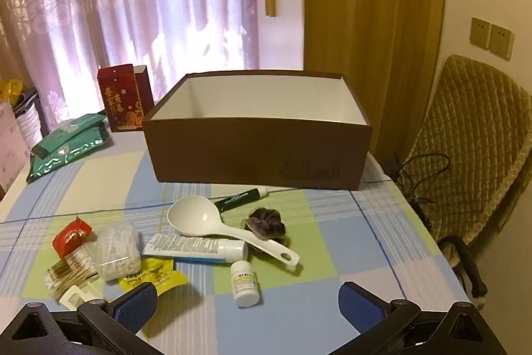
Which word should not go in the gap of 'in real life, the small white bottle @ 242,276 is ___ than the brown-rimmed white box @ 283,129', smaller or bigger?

bigger

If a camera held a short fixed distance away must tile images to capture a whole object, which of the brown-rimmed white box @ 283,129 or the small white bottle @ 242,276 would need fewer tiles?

the small white bottle

